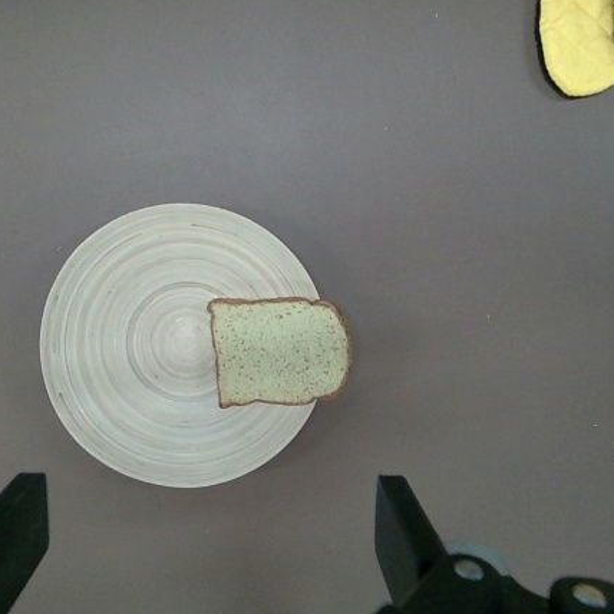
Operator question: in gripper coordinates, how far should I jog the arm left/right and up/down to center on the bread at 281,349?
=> right: 4.2 centimeters and down: 4.8 centimeters
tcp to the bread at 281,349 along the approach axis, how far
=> 40.0 centimeters
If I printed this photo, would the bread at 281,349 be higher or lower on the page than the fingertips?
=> higher
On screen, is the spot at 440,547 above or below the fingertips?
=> below
